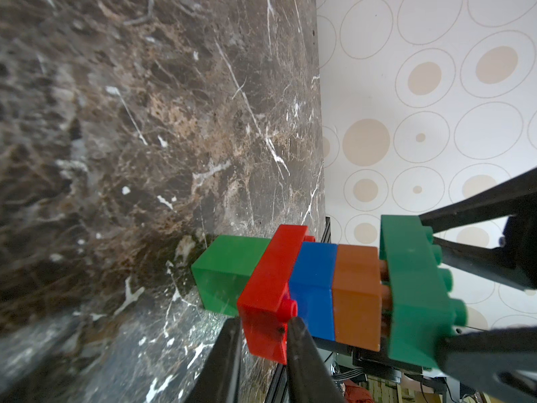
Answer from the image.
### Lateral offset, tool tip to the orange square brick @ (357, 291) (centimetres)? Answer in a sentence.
Taken left-right from the claw, the orange square brick @ (357, 291) is located 3.9 cm right.

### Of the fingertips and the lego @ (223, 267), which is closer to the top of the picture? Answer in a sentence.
The lego @ (223, 267) is closer to the top edge than the fingertips.

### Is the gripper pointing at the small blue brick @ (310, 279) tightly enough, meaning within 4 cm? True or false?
true

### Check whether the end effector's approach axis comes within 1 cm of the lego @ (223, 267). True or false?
false

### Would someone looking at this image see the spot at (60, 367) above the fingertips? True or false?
False.

